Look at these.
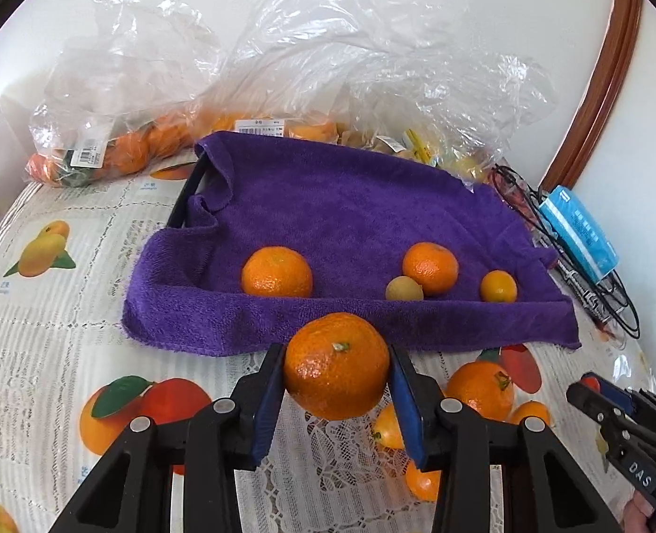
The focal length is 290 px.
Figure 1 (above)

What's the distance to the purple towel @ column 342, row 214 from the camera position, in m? 0.257
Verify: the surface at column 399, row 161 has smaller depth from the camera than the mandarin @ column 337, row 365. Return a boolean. false
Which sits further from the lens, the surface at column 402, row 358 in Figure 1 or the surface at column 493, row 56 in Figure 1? surface at column 493, row 56 in Figure 1
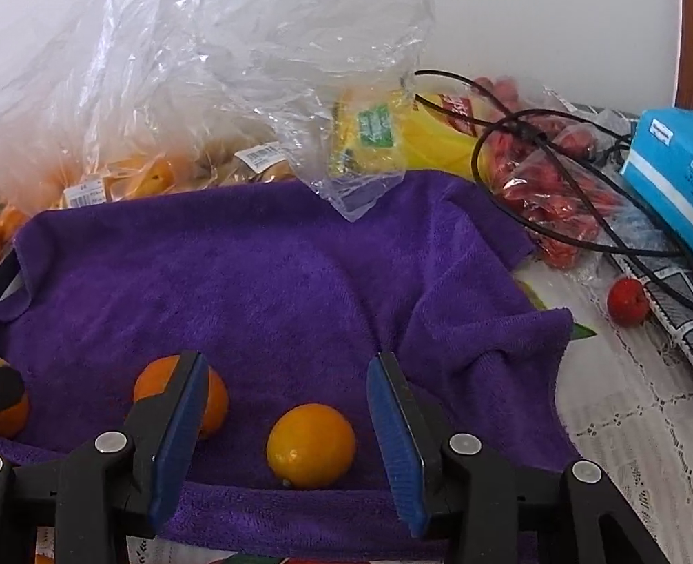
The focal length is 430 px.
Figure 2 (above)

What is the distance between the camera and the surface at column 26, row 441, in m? 0.171
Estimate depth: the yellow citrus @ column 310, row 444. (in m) 0.149
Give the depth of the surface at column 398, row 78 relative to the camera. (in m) 0.236
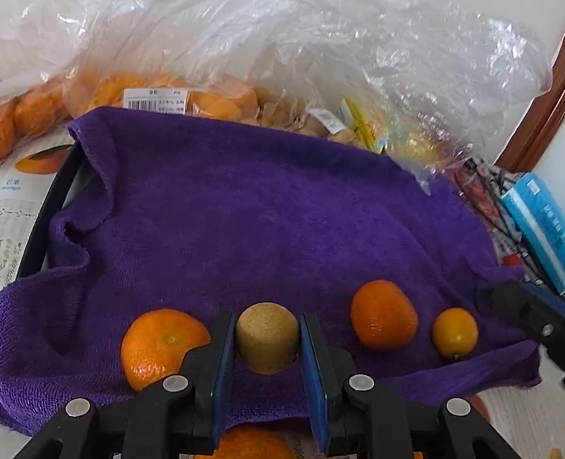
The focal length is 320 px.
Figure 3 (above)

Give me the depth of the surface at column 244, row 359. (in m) 0.110
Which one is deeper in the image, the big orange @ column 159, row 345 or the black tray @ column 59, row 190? black tray
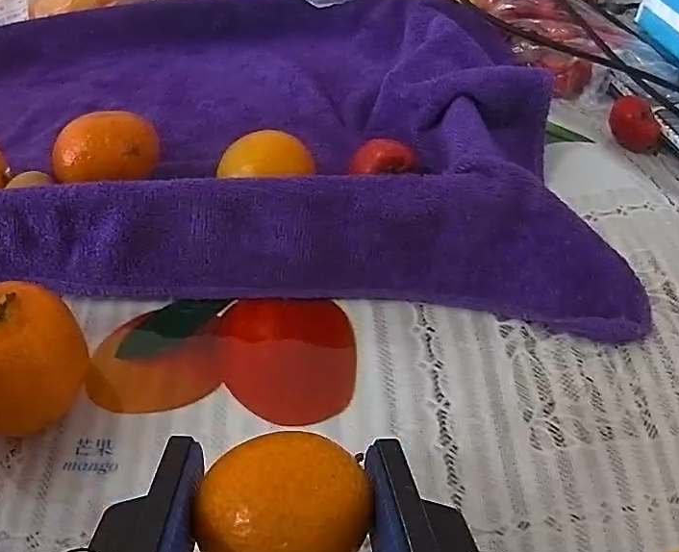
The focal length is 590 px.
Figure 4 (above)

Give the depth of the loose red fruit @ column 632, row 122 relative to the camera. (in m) 0.258
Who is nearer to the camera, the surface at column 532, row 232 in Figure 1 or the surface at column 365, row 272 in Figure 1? surface at column 365, row 272 in Figure 1
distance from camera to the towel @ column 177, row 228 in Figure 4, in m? 0.179
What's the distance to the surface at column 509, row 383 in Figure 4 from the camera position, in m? 0.167
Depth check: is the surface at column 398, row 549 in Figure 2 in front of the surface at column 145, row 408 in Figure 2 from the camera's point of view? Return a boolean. false
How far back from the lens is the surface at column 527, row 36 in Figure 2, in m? 0.339
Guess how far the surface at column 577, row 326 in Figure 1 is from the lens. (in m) 0.213
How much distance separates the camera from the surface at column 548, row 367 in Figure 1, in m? 0.191
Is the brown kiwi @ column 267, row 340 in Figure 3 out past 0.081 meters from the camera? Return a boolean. true
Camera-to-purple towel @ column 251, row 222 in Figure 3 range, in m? 0.220
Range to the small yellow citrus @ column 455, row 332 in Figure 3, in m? 0.179
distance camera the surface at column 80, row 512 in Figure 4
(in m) 0.135
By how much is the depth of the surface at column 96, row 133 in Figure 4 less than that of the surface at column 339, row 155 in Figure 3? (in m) 0.070
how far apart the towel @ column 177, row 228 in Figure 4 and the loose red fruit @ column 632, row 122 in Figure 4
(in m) 0.218
